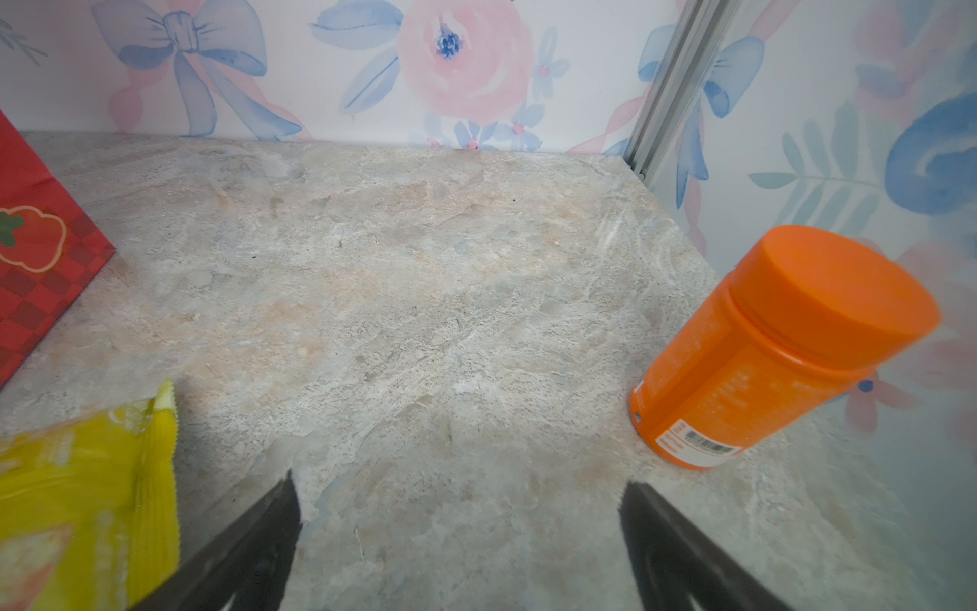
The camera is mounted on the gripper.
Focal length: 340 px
Given the yellow packet, is the upright orange plastic bottle down or up from it in the picture?
A. down
B. up
-> B.
The gripper should back off from the yellow packet; which way should it move sideways?
A. left
B. right
-> B.
Which side of the image would the yellow packet move toward on its way to the upright orange plastic bottle, the left or the right?
A. left
B. right
-> B.
